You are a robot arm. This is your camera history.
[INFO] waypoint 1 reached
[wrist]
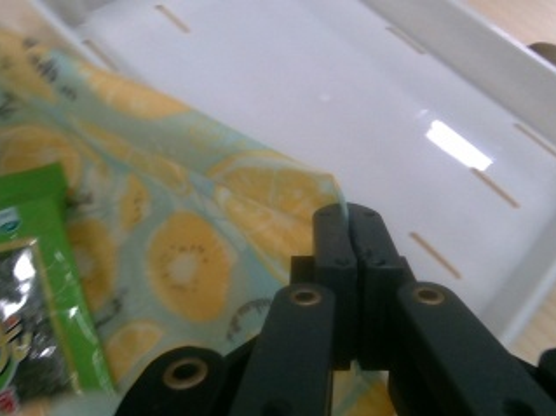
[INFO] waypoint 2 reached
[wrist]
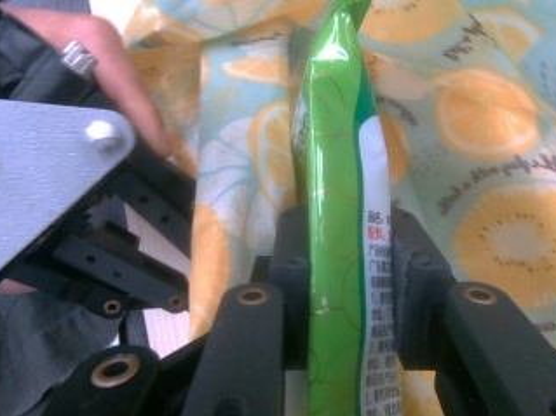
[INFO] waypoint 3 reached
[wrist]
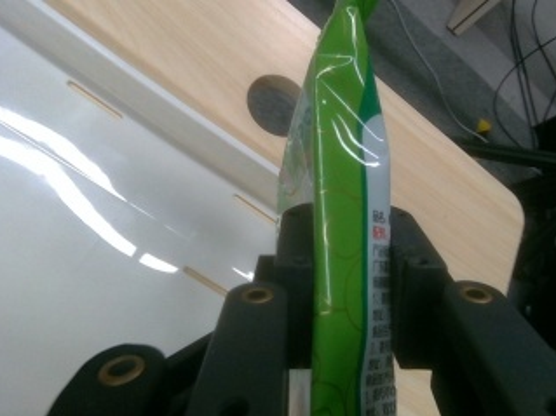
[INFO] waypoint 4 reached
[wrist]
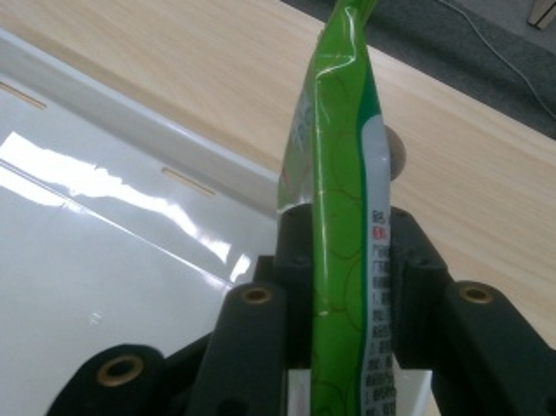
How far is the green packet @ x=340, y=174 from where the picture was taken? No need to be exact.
Around 79 mm.
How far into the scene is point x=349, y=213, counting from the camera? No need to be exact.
78 mm or so.
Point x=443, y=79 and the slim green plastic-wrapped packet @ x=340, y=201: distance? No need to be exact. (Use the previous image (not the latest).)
The distance is about 1367 mm.
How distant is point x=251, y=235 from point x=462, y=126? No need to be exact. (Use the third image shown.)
It comes to 1216 mm.
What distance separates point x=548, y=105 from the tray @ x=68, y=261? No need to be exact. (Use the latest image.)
Somewhere around 1314 mm.
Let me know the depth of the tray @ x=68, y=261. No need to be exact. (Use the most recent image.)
Estimated at 212 mm.
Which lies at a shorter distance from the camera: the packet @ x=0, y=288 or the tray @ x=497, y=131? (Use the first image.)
Closer: the packet
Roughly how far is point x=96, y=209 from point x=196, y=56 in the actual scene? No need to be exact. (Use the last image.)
125 mm or so.
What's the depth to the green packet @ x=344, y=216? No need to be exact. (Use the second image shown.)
It's roughly 78 mm from the lens.
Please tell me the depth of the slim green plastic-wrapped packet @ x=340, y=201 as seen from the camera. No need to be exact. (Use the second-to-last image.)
The slim green plastic-wrapped packet @ x=340, y=201 sits about 80 mm away.
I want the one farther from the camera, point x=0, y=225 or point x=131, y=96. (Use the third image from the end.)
Point x=131, y=96, by depth.
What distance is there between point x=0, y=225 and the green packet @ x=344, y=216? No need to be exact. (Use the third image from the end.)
Straight line: 95 mm.
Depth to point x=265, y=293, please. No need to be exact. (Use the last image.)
I'd say 73 mm.
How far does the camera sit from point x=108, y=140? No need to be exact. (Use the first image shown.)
199 mm or so.
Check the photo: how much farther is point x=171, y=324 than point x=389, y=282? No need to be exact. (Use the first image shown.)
Roughly 101 mm farther from the camera.
